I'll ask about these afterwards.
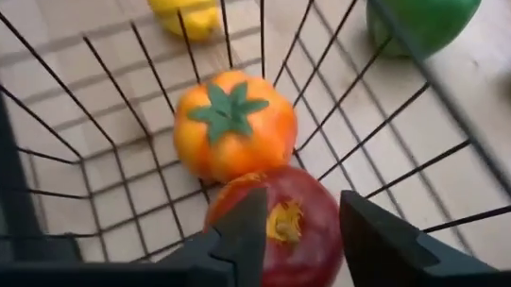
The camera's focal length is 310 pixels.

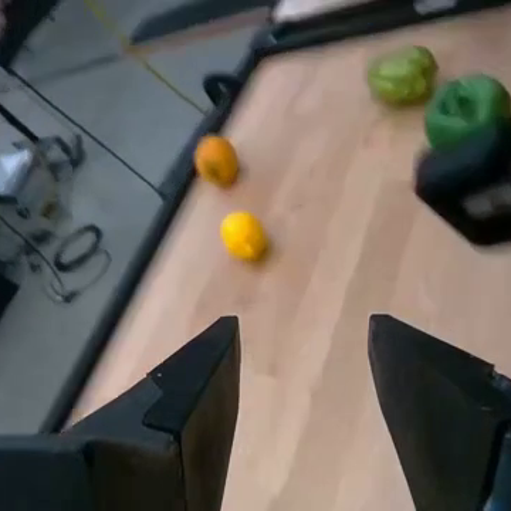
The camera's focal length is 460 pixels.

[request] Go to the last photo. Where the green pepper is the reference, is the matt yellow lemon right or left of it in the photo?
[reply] left
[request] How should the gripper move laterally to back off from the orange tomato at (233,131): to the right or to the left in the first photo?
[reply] right
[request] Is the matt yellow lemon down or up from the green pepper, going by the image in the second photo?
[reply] down
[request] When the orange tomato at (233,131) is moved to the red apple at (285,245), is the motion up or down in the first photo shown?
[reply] down
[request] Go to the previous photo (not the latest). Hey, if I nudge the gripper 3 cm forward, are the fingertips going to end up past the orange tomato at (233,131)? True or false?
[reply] false
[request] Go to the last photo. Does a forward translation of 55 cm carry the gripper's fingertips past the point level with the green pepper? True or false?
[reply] true
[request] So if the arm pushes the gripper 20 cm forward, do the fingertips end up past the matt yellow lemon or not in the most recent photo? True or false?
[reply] false
